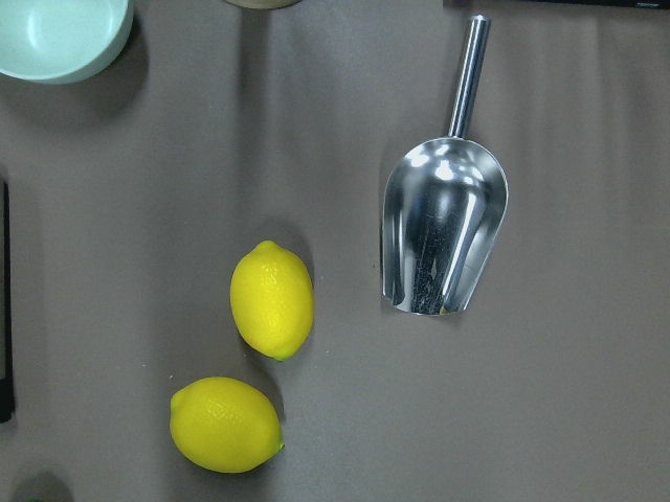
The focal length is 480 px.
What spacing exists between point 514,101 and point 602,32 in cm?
10.0

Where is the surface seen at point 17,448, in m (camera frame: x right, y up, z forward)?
(-0.270, -0.168, 0.407)

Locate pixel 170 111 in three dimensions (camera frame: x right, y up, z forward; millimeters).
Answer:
(-142, 119, 415)

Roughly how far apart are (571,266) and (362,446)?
0.783 feet

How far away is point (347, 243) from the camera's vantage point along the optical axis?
418 mm

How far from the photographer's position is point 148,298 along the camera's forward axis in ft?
1.352

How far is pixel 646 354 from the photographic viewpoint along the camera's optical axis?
1.386 ft

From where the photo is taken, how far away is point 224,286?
1.358ft

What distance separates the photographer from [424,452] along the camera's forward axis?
1.367 feet

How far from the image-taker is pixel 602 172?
423 millimetres

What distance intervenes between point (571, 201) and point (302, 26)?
0.279 meters

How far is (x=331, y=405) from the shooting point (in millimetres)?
415

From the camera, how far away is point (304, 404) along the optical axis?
41.5 centimetres

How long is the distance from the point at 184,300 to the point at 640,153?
0.416m

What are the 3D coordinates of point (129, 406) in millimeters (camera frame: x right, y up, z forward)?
(-175, -133, 410)

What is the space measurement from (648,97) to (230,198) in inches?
14.82

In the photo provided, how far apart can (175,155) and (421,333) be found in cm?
26.1

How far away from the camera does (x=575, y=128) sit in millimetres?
423
